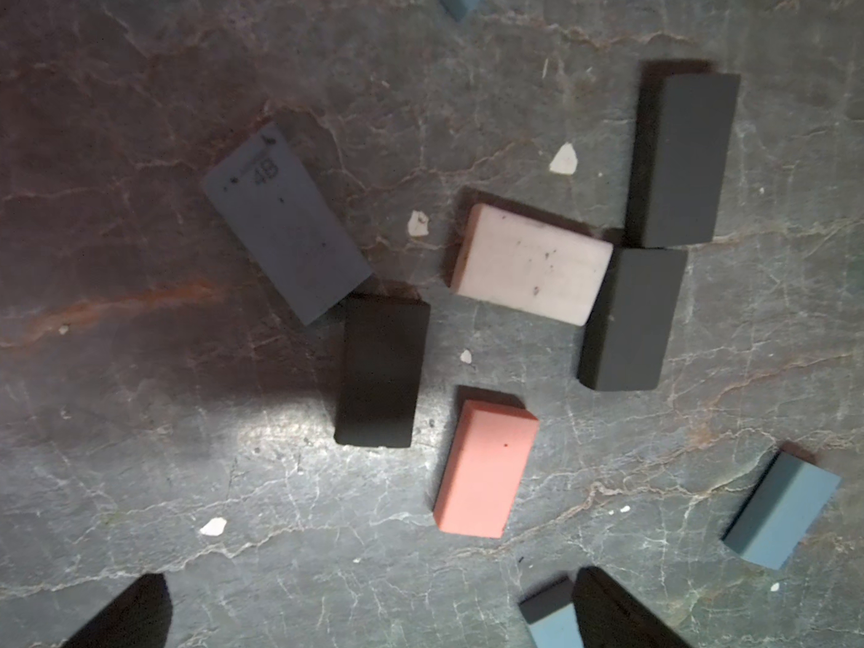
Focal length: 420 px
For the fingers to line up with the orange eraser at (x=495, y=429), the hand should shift 42 mm right.
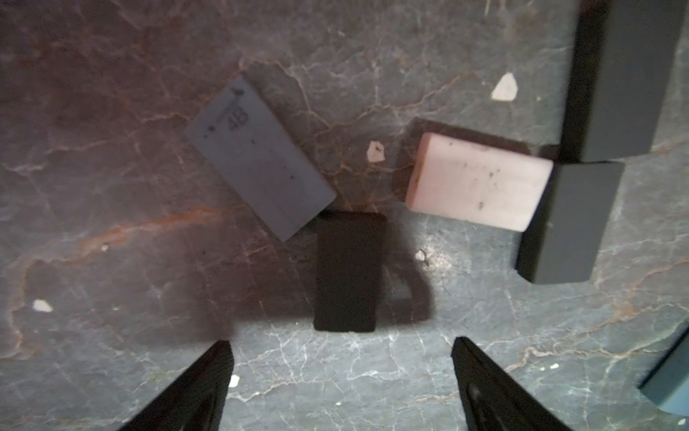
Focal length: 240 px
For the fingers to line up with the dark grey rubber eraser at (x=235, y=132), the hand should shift 32 mm left.
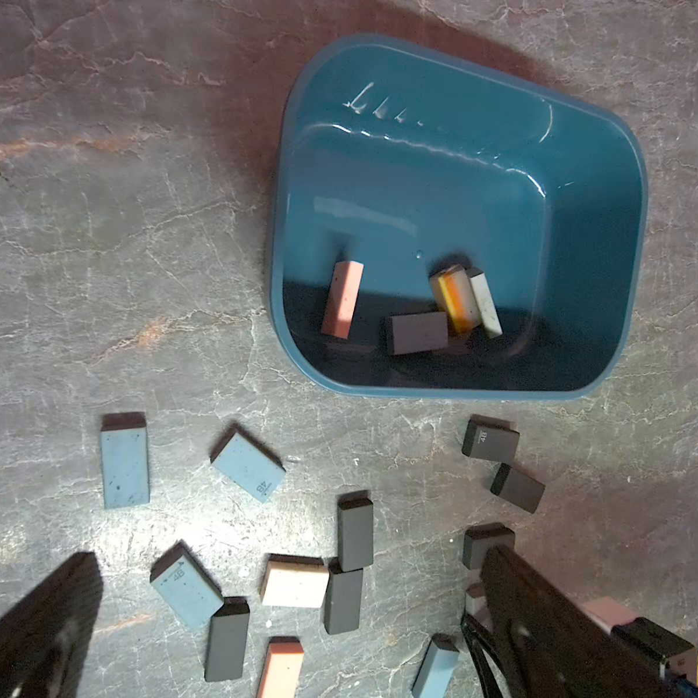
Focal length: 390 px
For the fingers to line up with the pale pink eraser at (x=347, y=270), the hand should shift 34 mm right.
